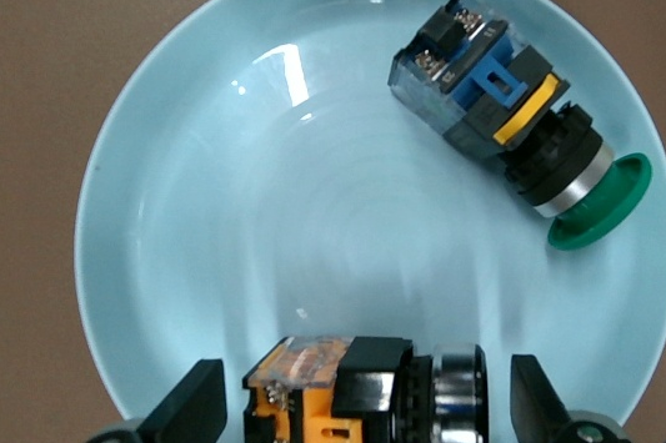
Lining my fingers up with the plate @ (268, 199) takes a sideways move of 3.4cm left.
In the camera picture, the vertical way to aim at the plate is up.
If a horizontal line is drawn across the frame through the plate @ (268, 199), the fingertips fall below it.
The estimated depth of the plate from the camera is 16.3cm.
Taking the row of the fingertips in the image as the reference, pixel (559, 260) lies above it.
